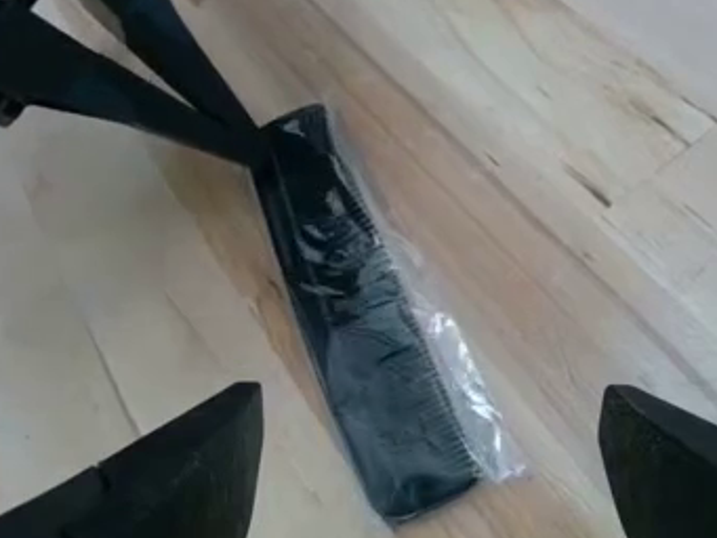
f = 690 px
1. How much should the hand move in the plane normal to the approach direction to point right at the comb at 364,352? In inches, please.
The gripper should go 0.5 in left and 0.8 in down.
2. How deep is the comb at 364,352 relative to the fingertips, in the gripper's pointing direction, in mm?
The comb at 364,352 is 66 mm ahead.
